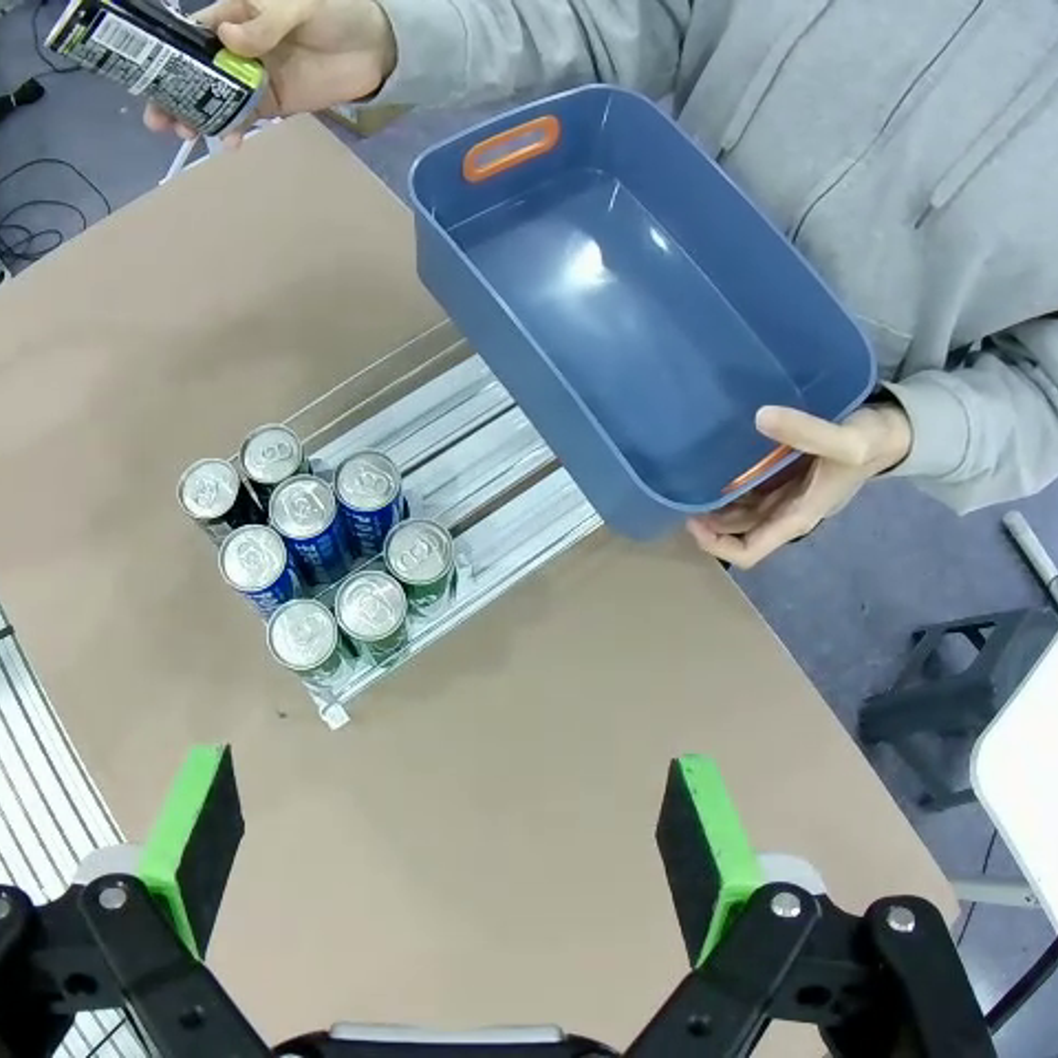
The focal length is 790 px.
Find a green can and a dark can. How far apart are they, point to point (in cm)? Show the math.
Green can: pixel (422, 560), depth ≈ 57.5 cm
Dark can: pixel (366, 474), depth ≈ 59.7 cm
Gap in the image plane ≈ 7.7 cm
Depth gap = 59.7 - 57.5 = 2.2 cm
Straight-line distance = sqrt(gap in the image plane^2 + depth gap^2) = sqrt(7.7^2 + 2.2^2) = 8.0 cm
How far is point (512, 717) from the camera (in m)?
0.680
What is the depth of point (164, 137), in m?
2.003
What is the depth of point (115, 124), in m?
2.036
